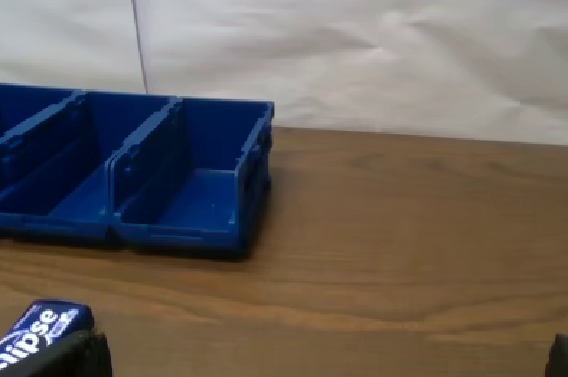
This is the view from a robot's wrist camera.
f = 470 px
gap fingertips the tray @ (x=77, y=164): 443 millimetres.
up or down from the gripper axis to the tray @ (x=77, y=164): Down.
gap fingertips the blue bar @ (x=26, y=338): 254 millimetres.
